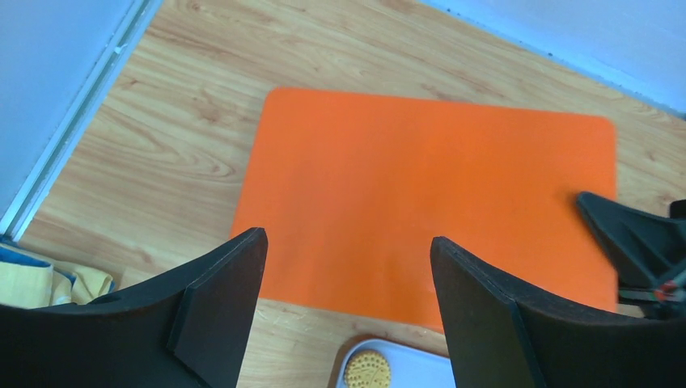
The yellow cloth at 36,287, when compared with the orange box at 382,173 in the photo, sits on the left.
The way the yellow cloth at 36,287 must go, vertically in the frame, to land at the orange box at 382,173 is up.
